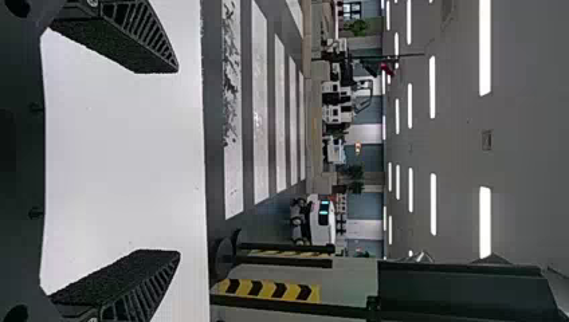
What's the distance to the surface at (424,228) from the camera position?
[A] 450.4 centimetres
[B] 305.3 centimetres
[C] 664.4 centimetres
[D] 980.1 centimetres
[C] 664.4 centimetres
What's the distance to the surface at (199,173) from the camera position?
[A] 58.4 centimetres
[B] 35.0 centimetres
[A] 58.4 centimetres
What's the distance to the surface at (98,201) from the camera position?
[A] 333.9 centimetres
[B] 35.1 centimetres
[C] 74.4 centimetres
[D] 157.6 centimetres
[B] 35.1 centimetres
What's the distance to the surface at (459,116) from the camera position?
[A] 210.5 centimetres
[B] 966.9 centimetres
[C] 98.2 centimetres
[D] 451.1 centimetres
[D] 451.1 centimetres
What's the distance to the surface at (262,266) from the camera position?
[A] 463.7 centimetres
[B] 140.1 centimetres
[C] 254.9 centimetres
[C] 254.9 centimetres
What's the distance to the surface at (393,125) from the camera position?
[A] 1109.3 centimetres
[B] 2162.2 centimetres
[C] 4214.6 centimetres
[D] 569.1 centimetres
[A] 1109.3 centimetres
